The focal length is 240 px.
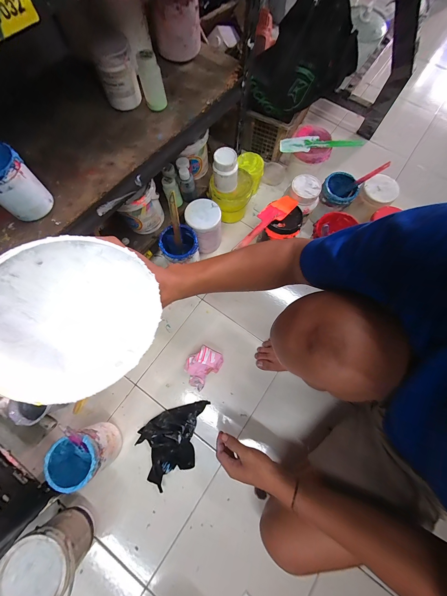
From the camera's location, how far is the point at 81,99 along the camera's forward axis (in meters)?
0.534

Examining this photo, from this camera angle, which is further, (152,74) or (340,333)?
(152,74)

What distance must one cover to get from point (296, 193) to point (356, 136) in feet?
1.874

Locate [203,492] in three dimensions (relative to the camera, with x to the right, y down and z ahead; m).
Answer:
(-0.050, 0.481, 0.588)

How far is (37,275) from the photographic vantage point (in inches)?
8.72

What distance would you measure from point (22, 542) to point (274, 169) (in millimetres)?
1159

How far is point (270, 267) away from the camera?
1.291 ft

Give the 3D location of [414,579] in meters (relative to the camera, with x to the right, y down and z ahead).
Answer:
(0.246, 0.362, 0.307)

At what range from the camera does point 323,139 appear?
0.753 metres

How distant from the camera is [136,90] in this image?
498mm

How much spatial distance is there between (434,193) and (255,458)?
1.213 metres

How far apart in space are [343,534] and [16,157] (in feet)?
2.460

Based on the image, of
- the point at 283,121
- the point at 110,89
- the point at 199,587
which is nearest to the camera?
the point at 110,89

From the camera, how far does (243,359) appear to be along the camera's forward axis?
67.7 centimetres

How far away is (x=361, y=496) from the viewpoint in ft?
1.398

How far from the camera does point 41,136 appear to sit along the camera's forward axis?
50.1 cm

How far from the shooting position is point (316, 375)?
264 millimetres

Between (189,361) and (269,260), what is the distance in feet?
1.221

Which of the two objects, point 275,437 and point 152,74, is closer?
point 152,74

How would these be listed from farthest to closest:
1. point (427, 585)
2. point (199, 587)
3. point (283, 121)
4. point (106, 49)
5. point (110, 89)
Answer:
point (283, 121), point (199, 587), point (110, 89), point (106, 49), point (427, 585)

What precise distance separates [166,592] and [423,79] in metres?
3.224

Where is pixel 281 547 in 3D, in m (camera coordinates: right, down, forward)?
(0.111, 0.480, 0.459)

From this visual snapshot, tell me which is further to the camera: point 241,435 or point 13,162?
point 241,435
